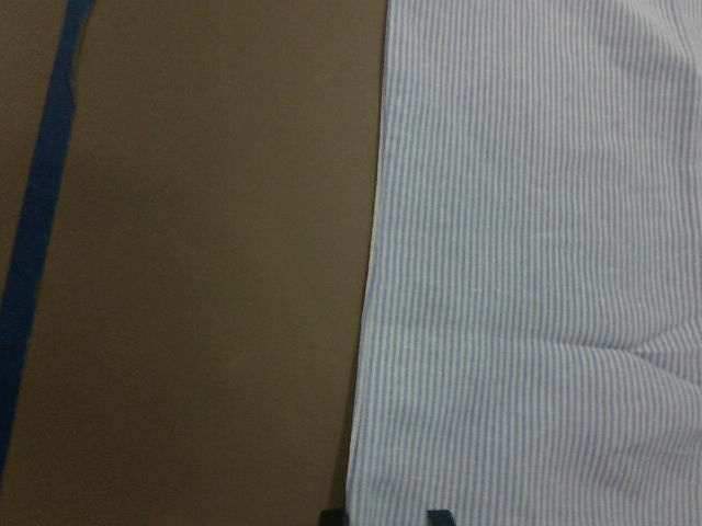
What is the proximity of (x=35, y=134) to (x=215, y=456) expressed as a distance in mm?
120

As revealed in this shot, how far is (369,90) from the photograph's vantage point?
0.194m

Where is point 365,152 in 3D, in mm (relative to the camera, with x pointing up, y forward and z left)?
(42, 189, -5)

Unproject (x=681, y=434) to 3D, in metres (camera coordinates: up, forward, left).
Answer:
(-0.062, 0.185, -0.121)

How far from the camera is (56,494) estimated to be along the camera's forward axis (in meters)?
0.147

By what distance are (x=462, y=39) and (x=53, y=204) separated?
163 mm

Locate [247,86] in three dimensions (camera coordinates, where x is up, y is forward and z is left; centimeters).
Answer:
(6.6, 18.6, 3.8)

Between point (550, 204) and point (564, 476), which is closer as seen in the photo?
point (564, 476)

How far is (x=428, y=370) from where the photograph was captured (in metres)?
0.174

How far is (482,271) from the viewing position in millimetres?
186

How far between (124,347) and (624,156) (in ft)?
0.663

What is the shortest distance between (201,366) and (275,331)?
0.085ft

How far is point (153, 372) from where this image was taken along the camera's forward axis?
0.159m

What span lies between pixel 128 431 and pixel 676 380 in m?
0.192

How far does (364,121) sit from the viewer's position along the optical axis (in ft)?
0.627

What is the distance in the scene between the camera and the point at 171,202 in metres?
0.171

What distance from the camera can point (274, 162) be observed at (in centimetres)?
18.1

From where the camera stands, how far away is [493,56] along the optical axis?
20.7 cm

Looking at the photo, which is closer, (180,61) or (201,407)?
(201,407)

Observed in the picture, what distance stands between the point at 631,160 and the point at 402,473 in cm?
15.4

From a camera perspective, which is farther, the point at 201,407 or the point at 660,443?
the point at 660,443
